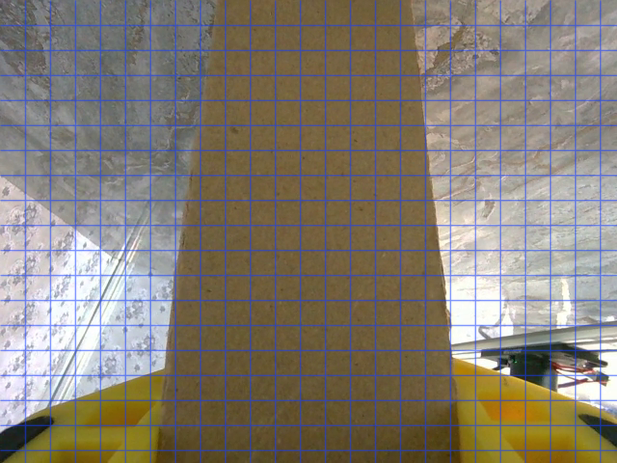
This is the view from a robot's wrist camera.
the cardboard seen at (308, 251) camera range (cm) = 6.9
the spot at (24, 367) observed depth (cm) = 64.7
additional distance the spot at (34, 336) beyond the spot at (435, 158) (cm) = 44.1
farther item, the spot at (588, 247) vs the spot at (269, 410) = spot at (588, 247)
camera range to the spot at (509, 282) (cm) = 33.7
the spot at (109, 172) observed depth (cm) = 36.6
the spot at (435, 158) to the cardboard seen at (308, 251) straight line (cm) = 16.0
